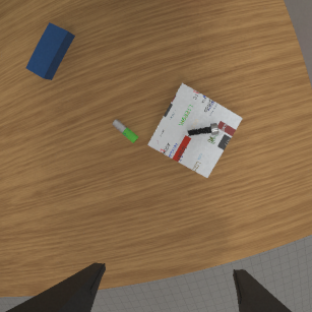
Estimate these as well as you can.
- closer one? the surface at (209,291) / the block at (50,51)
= block at (50,51)
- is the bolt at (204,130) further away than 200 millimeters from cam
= yes
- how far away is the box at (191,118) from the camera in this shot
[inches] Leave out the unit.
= 15.8
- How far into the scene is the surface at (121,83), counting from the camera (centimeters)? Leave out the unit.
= 43.7
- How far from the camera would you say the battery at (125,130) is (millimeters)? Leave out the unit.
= 436
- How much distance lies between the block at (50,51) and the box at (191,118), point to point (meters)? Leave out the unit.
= 0.274
